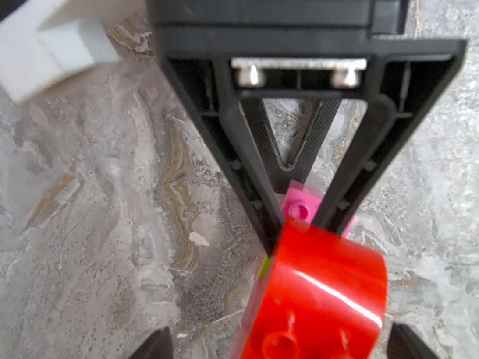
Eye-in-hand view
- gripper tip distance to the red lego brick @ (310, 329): 1 in
